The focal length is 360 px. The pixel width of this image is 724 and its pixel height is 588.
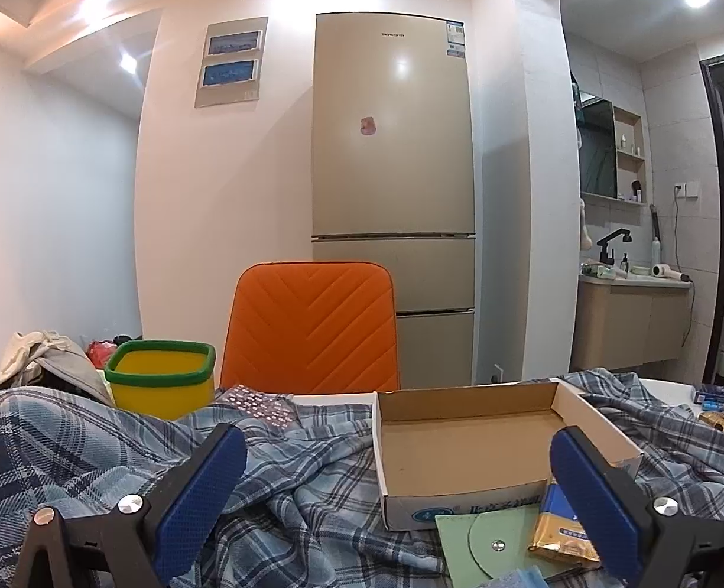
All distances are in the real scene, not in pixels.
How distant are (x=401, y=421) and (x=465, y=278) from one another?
2.670 feet

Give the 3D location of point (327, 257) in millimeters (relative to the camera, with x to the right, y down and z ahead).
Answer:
(-106, -111, 1094)

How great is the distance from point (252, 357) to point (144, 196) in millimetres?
1275

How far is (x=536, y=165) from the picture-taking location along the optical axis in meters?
1.179

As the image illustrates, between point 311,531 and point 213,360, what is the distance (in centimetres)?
25.1

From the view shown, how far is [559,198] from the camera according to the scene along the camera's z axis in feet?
3.937

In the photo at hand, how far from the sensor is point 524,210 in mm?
1247

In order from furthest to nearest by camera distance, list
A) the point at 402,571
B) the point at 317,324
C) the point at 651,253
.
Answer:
1. the point at 651,253
2. the point at 317,324
3. the point at 402,571

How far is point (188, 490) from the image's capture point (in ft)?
0.234

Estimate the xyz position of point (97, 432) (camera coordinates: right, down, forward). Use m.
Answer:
(-0.142, 0.069, 0.144)

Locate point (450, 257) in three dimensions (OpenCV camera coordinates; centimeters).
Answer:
(27.7, -11.6, 112.4)

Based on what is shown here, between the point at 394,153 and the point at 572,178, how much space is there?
0.724 meters

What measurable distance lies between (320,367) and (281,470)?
421 mm

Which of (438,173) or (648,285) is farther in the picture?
(648,285)

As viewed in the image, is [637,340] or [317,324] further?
[637,340]

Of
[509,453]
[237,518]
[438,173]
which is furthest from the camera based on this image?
[438,173]

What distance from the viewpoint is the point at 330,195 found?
1070 millimetres

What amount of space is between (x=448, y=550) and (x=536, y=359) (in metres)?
1.263

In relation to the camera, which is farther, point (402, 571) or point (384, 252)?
point (384, 252)

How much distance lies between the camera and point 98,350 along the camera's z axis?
85.83 inches

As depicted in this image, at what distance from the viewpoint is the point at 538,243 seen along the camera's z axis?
121.8cm

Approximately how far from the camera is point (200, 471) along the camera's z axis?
80mm

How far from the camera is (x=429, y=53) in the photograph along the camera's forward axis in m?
1.022
